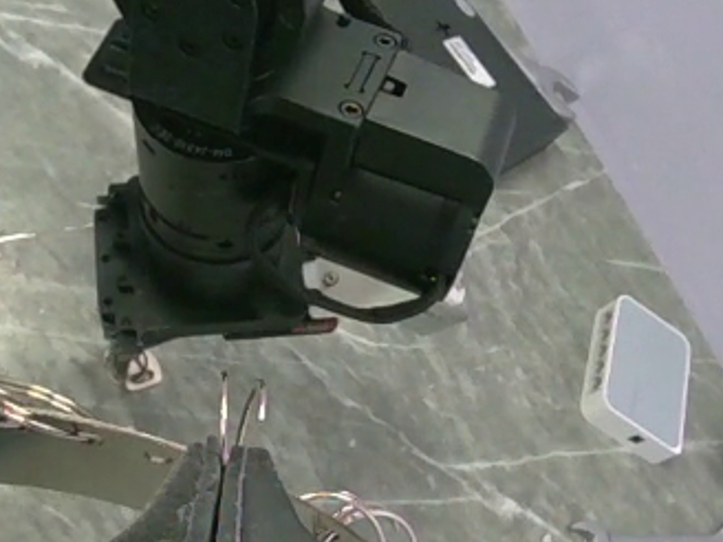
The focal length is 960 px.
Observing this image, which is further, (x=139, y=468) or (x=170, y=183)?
(x=170, y=183)

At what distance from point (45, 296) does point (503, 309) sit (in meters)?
0.313

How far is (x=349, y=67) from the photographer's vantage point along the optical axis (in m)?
0.300

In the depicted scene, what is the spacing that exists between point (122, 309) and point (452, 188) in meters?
0.159

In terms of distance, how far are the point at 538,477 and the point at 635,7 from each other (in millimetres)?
385

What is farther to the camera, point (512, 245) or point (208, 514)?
point (512, 245)

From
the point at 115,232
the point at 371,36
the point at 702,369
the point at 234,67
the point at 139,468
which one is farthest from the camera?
the point at 702,369

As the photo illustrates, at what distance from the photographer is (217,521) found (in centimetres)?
10.6

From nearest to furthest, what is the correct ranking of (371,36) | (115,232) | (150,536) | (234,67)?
1. (150,536)
2. (234,67)
3. (371,36)
4. (115,232)

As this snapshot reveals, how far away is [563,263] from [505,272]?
60mm

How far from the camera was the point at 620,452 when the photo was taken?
647 millimetres

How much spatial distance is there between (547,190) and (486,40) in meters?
0.124

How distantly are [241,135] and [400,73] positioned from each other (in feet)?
0.174

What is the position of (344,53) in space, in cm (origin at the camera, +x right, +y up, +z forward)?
(-0.6, 6.7, 30.2)

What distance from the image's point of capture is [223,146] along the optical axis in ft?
0.996

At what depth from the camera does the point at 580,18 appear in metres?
0.807

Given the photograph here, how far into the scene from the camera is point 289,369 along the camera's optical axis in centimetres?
53.6

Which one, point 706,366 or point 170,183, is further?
point 706,366

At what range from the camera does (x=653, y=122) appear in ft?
2.546

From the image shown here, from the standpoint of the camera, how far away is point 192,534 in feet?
0.329

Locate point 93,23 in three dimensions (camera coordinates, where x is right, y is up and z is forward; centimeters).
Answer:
(-16.5, 15.1, 58.3)

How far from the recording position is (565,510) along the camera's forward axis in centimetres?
59.6

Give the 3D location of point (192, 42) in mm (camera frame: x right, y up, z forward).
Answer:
(-47, 62, 265)
